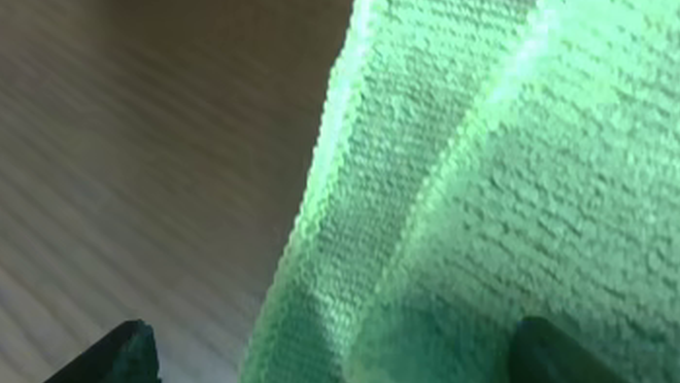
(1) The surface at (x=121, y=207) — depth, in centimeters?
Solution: 18.4 cm
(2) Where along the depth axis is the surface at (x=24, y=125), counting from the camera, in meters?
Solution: 0.198 m
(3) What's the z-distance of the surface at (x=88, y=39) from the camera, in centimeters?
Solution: 19.5 cm
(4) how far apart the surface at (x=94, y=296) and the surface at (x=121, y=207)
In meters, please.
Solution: 0.027 m
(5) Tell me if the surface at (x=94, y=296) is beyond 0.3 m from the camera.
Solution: no
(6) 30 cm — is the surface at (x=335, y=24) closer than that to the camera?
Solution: yes
